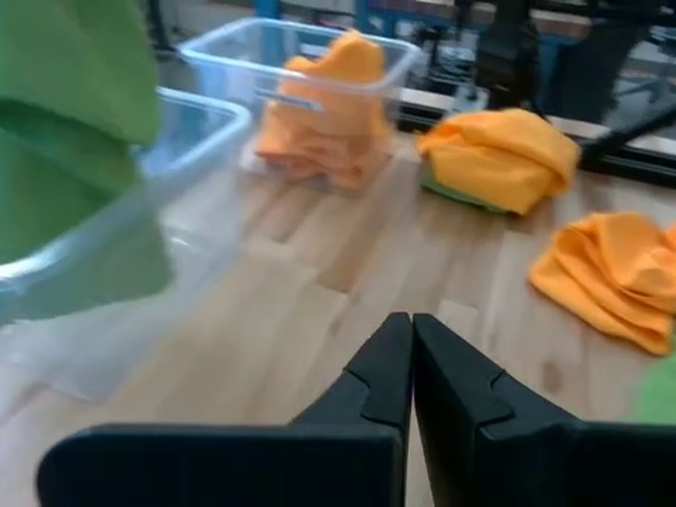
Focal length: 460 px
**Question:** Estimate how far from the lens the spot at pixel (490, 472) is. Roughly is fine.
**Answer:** 54 millimeters

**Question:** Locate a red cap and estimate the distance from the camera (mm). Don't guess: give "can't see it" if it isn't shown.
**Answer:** can't see it

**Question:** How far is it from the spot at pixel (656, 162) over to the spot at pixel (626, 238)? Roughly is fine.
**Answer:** 268 millimeters

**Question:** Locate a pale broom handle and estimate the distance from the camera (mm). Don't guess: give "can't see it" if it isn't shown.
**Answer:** can't see it

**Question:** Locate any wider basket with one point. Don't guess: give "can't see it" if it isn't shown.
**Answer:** (90, 275)

